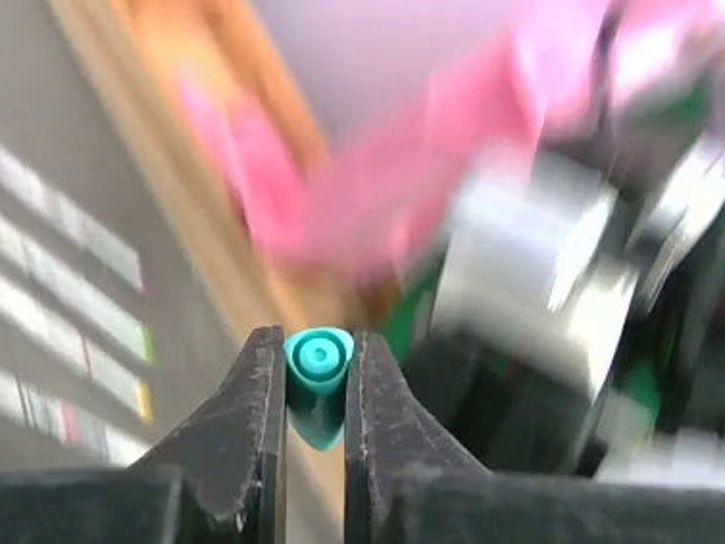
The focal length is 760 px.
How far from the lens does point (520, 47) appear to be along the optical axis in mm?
359

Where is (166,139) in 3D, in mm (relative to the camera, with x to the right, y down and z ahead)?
(-148, -100, 560)

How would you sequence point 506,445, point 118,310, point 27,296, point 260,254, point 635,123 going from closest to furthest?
point 506,445
point 635,123
point 27,296
point 118,310
point 260,254

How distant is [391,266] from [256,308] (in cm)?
20.9

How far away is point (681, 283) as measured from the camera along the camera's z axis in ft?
0.95

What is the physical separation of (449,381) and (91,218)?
13.62 inches

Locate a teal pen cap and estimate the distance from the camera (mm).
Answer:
(316, 356), 128 mm

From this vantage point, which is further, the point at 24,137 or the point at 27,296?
the point at 24,137

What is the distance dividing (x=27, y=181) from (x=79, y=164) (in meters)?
0.06

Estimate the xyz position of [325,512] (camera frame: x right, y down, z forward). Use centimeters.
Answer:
(-2.8, 17.8, 56.0)

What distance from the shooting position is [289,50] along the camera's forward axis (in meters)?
0.83

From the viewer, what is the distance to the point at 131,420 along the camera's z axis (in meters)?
0.45

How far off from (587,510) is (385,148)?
0.46m

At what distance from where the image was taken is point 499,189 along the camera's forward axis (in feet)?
0.69

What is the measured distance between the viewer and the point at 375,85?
80.7 cm

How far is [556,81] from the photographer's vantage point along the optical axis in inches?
13.67

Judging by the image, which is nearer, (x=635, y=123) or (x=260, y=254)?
(x=635, y=123)

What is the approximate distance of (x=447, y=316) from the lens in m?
0.24
